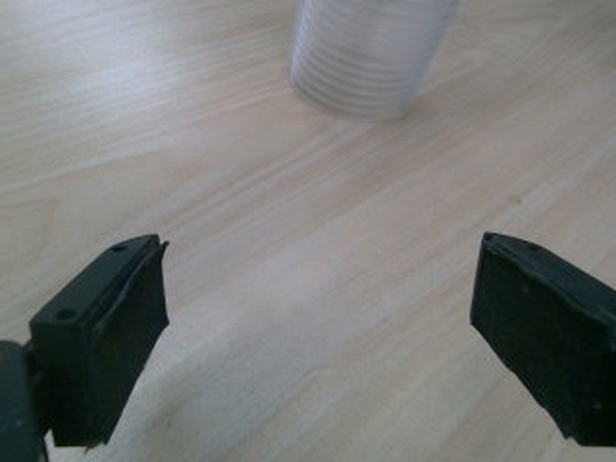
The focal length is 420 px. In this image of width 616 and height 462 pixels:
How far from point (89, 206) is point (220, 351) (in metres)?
0.074

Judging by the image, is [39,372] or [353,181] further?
[353,181]

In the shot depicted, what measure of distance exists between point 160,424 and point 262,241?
0.233 feet

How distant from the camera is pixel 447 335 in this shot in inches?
5.99

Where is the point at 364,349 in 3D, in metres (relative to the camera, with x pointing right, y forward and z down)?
(0.019, 0.142, 0.040)

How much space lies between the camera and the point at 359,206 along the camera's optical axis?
0.585 feet

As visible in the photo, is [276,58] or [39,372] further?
[276,58]

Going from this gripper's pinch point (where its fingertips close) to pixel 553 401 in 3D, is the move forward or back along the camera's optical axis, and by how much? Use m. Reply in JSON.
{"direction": "back", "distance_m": 0.035}

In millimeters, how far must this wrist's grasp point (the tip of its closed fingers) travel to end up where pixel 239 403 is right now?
51

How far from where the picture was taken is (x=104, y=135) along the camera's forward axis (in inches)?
6.73

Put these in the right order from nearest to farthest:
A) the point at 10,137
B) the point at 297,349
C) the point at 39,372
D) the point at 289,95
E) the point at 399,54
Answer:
the point at 39,372
the point at 297,349
the point at 10,137
the point at 399,54
the point at 289,95

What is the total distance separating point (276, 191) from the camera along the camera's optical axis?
0.570ft

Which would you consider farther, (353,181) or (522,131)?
(522,131)

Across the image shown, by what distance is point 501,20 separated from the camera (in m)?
0.312

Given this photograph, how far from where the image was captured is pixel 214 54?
21.9cm

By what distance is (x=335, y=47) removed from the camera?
0.608 feet

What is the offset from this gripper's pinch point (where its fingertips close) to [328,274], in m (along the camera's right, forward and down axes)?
(0.006, 0.043, 0.010)

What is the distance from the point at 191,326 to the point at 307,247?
0.053 m

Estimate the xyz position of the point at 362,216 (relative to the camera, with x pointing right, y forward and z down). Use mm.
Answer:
(22, 176, -6)

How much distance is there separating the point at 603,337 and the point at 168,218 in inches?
5.24

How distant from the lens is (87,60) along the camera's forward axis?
196 mm

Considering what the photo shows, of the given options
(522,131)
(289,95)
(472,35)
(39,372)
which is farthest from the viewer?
(472,35)

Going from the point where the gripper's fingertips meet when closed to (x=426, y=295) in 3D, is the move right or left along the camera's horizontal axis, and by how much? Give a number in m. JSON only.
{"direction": "right", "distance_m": 0.042}

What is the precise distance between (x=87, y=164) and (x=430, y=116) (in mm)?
170

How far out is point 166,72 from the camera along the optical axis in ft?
0.665

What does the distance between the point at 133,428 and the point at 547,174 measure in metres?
0.216

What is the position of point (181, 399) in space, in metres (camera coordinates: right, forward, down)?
(-0.037, 0.120, 0.050)
